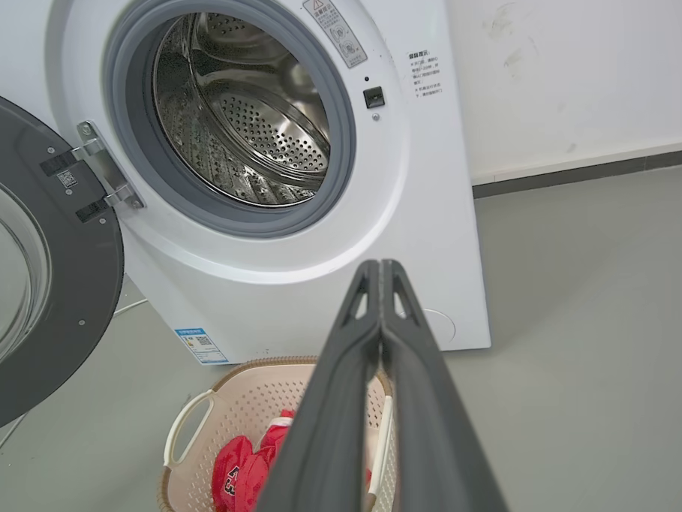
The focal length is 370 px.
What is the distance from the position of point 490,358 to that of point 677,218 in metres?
0.575

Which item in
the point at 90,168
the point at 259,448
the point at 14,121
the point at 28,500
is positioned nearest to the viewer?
the point at 14,121

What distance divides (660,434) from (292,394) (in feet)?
1.798

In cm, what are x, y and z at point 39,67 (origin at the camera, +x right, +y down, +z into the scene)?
(-38.4, -24.0, 48.2)

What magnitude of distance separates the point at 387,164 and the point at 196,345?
0.558 m

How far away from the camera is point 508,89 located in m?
0.898

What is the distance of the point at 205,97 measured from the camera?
874mm

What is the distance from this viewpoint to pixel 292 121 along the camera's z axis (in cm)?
86.2

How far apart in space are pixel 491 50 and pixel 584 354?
72.0 cm

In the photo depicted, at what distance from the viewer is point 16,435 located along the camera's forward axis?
2.950 feet

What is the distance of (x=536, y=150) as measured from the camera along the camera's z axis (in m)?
0.966

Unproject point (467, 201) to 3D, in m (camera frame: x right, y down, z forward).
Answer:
(0.162, -0.071, 0.466)

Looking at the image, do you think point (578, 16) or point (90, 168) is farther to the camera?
point (578, 16)

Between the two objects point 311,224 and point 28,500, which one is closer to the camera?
point 311,224

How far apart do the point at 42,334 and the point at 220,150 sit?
52.0cm

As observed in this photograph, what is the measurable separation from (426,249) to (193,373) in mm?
632

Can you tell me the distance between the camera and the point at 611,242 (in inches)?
30.62

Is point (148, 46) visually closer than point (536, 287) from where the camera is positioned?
Yes

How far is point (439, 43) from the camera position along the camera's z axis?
0.369m

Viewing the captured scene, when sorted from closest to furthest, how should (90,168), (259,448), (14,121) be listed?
(14,121)
(90,168)
(259,448)

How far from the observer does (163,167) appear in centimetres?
58.3

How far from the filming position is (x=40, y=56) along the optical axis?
0.473m

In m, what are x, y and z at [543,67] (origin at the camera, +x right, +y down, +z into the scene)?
(0.495, -0.465, 0.852)
